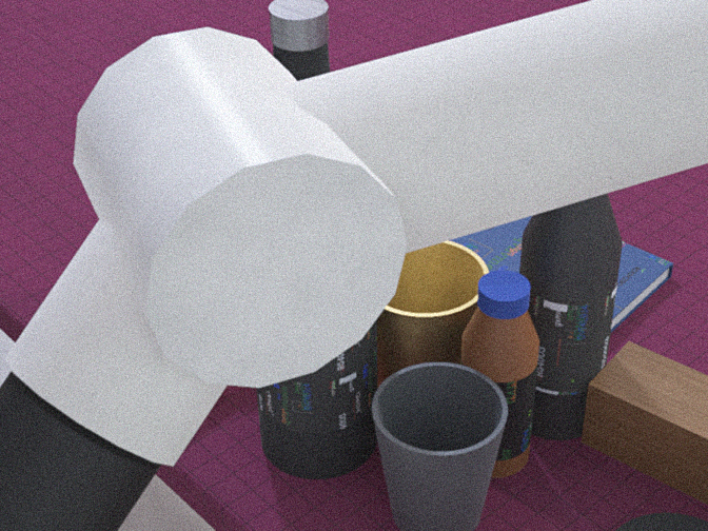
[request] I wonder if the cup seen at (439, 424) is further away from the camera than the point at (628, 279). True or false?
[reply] False.
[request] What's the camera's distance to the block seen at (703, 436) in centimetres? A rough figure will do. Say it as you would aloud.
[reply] Seventy-two centimetres.
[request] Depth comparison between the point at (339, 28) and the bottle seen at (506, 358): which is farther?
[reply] The point at (339, 28).
